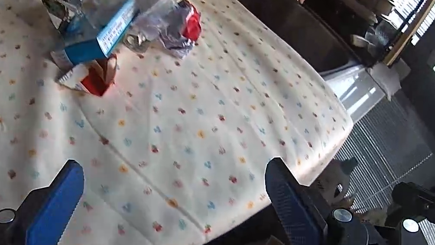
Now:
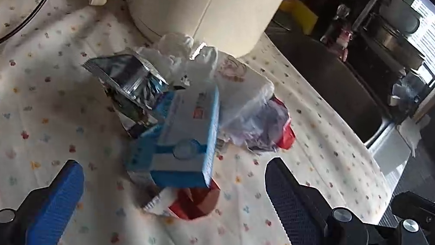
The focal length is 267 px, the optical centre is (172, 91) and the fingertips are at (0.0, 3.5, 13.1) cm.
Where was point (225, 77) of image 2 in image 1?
out of view
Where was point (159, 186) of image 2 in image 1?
[73, 63]
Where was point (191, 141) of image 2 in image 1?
[98, 25]
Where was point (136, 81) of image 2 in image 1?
out of view
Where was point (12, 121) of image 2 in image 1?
out of view
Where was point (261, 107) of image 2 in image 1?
[171, 8]
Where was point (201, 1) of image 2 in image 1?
out of view
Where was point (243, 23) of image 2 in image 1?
out of view
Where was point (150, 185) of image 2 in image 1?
[67, 64]
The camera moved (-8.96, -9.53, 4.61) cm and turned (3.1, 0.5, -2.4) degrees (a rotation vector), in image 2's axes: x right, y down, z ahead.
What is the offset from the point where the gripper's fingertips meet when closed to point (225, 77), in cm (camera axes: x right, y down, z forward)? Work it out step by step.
In image 1: out of view, so can't triangulate
Depth ≈ 28.5 cm
Right of the camera = (x - centre x) * depth / focal length = (225 - 172) * 28.5 / 267 = 5.7 cm
Down from the camera = (y - centre y) * depth / focal length = (77 - 91) * 28.5 / 267 = -1.5 cm
Offset = (right, down, depth) - fingertips = (5.7, -1.5, 28.5) - (0.0, 3.5, 13.1) = (5.7, -5.0, 15.4) cm
Between the fingers? no
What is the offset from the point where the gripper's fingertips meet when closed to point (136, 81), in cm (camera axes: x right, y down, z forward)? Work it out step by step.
In image 1: out of view, so can't triangulate
Depth ≈ 21.3 cm
Right of the camera = (x - centre x) * depth / focal length = (136 - 172) * 21.3 / 267 = -2.9 cm
Down from the camera = (y - centre y) * depth / focal length = (81 - 91) * 21.3 / 267 = -0.8 cm
Offset = (right, down, depth) - fingertips = (-2.9, -0.8, 21.3) - (0.0, 3.5, 13.1) = (-2.9, -4.3, 8.2) cm
Between the fingers? no
